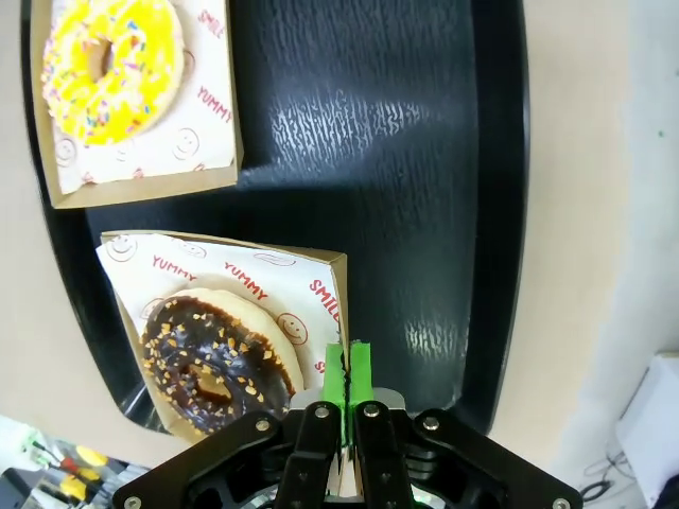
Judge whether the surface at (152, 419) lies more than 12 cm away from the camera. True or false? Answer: True
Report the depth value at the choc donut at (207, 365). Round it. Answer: The choc donut at (207, 365) sits about 16 cm away.
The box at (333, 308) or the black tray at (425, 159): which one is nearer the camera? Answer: Going with the box.
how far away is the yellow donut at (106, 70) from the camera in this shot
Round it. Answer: 15 cm or so.
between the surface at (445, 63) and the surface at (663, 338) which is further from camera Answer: The surface at (663, 338) is the farther one.
